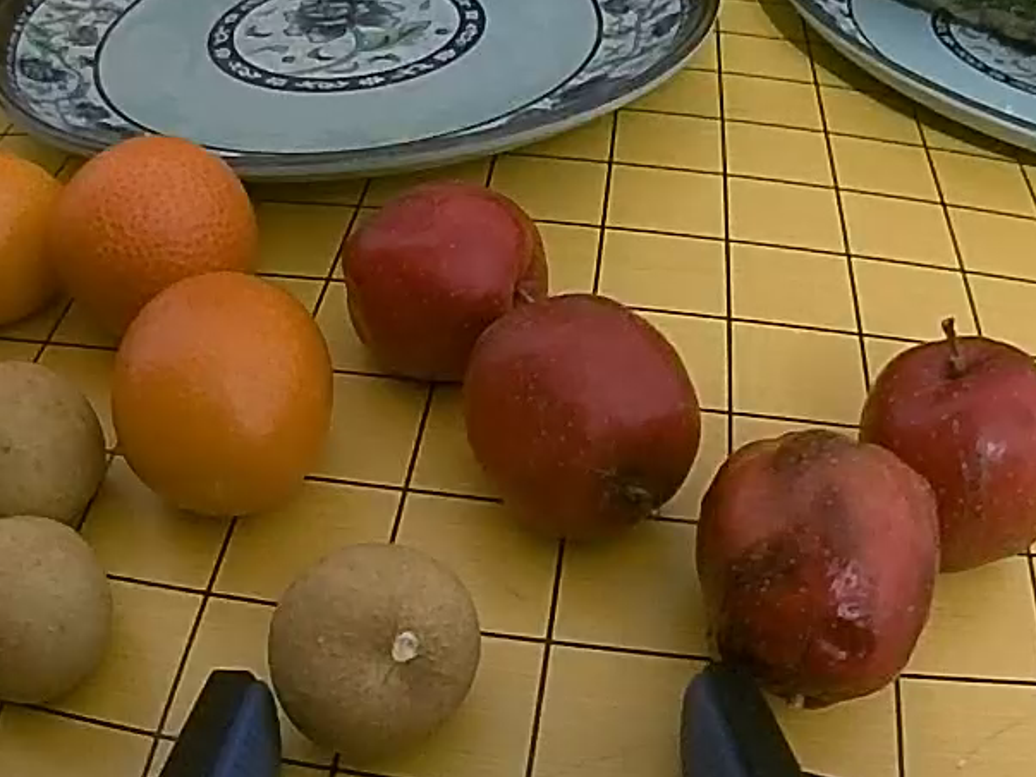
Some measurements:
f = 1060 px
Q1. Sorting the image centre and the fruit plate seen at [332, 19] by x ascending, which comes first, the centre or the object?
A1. the object

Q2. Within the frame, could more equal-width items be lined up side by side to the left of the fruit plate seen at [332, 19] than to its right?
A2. no

